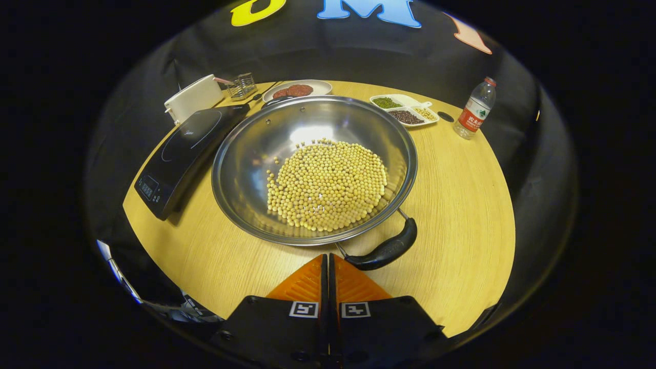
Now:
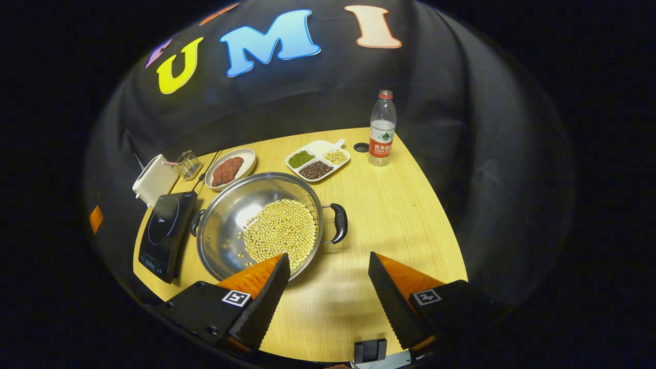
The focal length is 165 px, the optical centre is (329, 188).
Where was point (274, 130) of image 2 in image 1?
[353, 75]
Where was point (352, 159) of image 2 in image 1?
[439, 122]
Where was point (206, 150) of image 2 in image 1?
[266, 79]
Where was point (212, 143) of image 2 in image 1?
[276, 73]
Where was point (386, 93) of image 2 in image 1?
[491, 80]
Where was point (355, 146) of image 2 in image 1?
[439, 114]
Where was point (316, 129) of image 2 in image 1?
[398, 87]
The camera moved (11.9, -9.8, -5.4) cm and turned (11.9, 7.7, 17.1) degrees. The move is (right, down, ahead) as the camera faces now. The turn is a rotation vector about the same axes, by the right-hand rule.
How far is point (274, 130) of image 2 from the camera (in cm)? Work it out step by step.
Same point in image 1: (353, 75)
Lens distortion: too large to triangulate
Depth ≈ 62.6 cm
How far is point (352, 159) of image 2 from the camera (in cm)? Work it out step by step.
Same point in image 1: (439, 122)
Lens distortion: too large to triangulate
Depth ≈ 47.5 cm
